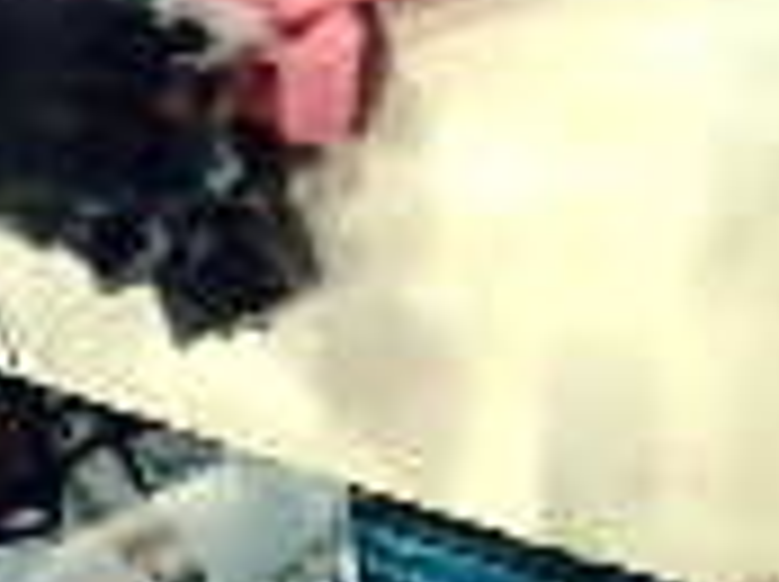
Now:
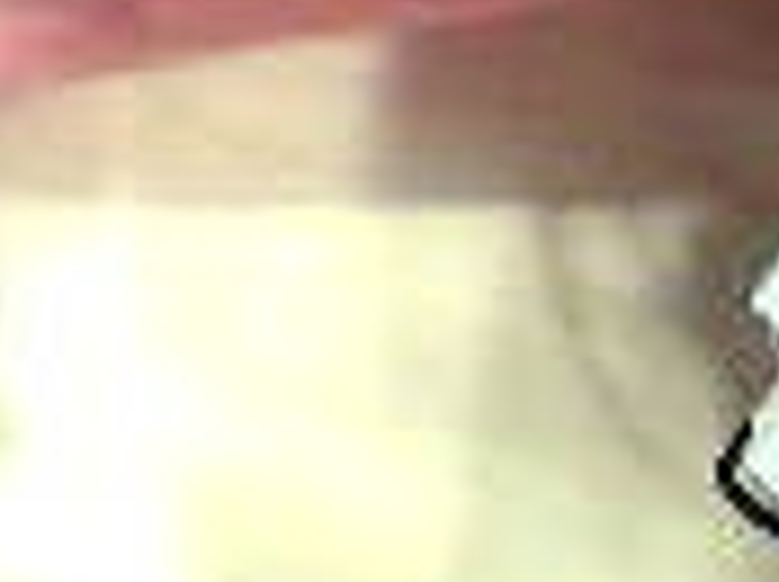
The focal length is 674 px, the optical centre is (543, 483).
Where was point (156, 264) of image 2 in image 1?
[503, 135]
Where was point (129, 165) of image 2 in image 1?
[488, 94]
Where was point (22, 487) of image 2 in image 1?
[378, 303]
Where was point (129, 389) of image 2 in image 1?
[480, 204]
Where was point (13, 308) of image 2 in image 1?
[395, 185]
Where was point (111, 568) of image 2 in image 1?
[446, 330]
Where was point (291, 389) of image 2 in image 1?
[577, 173]
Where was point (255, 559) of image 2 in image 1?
[552, 275]
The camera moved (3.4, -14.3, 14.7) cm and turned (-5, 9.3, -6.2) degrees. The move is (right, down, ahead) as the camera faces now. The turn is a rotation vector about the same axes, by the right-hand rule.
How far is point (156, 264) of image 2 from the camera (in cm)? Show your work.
Same point in image 1: (503, 135)
Lens distortion: too large to triangulate
Depth by eye: about 12.3 cm
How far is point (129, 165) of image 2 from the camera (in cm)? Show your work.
Same point in image 1: (488, 94)
Lens distortion: too large to triangulate
Depth by eye: about 11.5 cm
